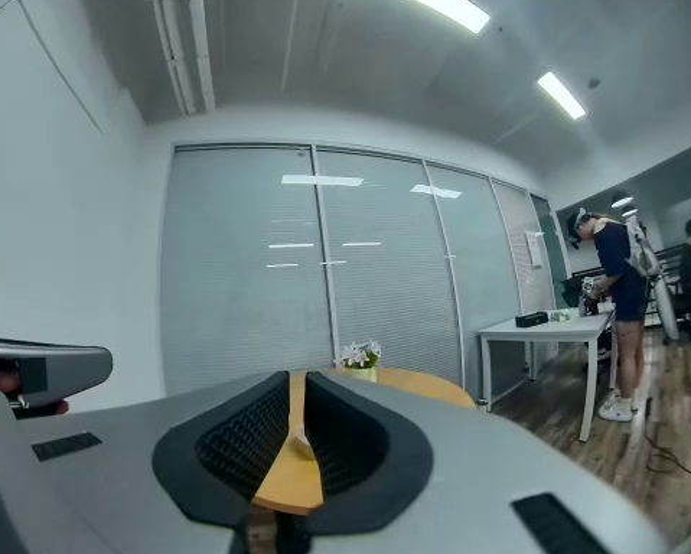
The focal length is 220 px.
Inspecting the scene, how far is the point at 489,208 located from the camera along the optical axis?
7.230ft

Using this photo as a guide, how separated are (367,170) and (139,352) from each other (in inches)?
80.04

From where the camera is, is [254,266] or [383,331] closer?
[254,266]

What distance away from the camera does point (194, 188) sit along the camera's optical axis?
45.09 inches

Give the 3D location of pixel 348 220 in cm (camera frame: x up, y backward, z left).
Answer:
(40.2, -152.1, -2.7)

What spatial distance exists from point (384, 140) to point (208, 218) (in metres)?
1.620

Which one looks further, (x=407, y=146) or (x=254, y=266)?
(x=407, y=146)

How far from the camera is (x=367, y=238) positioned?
1554mm

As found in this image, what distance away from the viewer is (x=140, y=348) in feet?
2.904

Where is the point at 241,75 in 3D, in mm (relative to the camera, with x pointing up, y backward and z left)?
(1813, -1351, 847)

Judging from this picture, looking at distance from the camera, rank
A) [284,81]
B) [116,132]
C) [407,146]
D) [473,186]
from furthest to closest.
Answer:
[473,186]
[407,146]
[284,81]
[116,132]

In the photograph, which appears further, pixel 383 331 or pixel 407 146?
pixel 407 146

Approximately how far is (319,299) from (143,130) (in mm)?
1813

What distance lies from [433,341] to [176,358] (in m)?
1.755

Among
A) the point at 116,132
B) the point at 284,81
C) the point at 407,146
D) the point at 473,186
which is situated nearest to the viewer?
the point at 116,132

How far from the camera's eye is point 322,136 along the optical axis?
1543mm

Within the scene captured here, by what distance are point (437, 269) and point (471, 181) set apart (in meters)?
1.219

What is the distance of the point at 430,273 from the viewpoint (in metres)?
1.721

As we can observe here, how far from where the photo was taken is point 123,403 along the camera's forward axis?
28.70 inches

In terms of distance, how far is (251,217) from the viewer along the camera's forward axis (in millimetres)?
1271

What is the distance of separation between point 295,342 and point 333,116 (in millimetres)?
1842

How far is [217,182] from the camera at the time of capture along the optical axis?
1.210 metres

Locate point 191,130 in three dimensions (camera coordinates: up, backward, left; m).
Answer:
(1.086, -1.143, 1.091)
